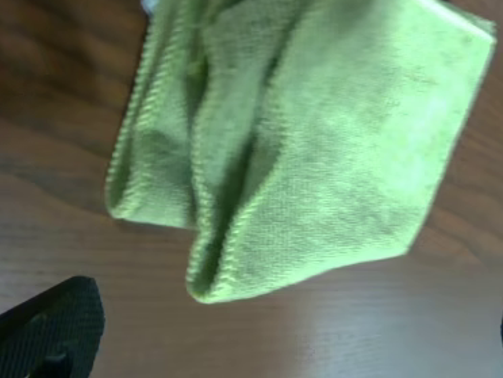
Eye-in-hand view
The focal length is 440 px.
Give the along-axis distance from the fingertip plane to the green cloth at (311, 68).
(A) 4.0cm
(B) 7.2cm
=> (B)
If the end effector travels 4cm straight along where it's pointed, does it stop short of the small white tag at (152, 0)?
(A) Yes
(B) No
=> (A)
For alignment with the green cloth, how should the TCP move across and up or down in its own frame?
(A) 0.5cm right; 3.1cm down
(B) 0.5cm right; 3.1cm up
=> (B)
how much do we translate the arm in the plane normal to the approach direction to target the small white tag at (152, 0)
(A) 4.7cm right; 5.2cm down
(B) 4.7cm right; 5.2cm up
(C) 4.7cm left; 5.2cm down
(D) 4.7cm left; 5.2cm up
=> (D)
